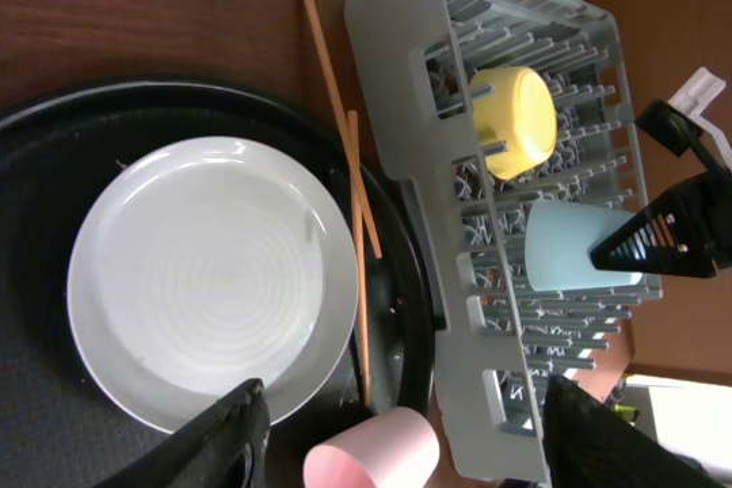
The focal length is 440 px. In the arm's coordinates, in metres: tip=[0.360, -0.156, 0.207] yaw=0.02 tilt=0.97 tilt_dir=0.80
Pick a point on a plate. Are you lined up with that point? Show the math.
Plate: pixel (205, 283)
Spot straight below the gripper: (126, 347)
Offset right in the image ≈ 0.042 m
Offset up in the image ≈ 0.039 m
Image right, in the arm's axes = (cos(yaw), sin(yaw)) = (cos(0.02), sin(0.02)) = (1.000, 0.020)
Image up, in the arm's axes = (-sin(yaw), cos(yaw)) = (-0.020, 1.000)
Move = offset right × image right + offset up × image up = 0.042 × (1.000, 0.020) + 0.039 × (-0.020, 1.000) = (0.041, 0.040) m
Target = tip + move = (0.360, -0.156) + (0.041, 0.040) = (0.401, -0.116) m
Distance to move = √(0.041² + 0.040²) = 0.057 m
Lined up (within 0.02 m)? 0.057 ≥ 0.02, so no
